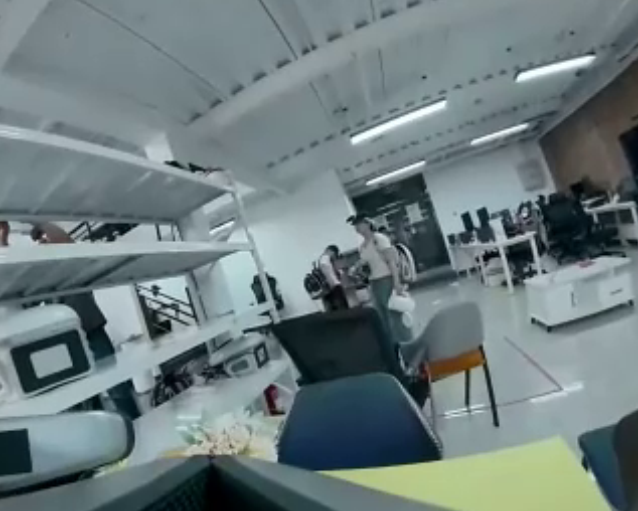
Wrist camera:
Of the spot at x=222, y=244 and the spot at x=363, y=369, the one in front from the camera's view is the spot at x=363, y=369.
Checking the spot at x=149, y=111 against the spot at x=296, y=347, the one with less depth is the spot at x=296, y=347.
The estimated depth of the spot at x=192, y=123 from the camera is 282 centimetres.
The spot at x=3, y=204 is at a depth of 87 centimetres.
The spot at x=433, y=180 lies at roughly 593 centimetres from the camera.
The distance from the spot at x=222, y=244 to the spot at x=296, y=347 is 75 centimetres.
